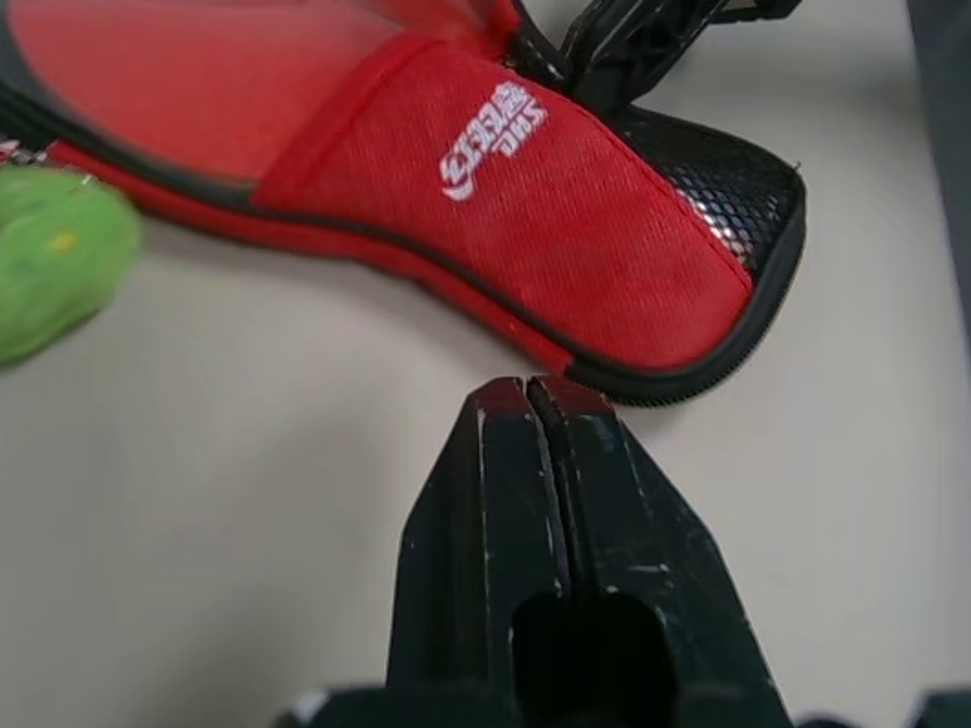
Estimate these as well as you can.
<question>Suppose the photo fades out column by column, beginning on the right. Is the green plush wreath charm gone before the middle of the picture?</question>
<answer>no</answer>
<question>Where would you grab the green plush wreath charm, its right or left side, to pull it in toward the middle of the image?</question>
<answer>right</answer>
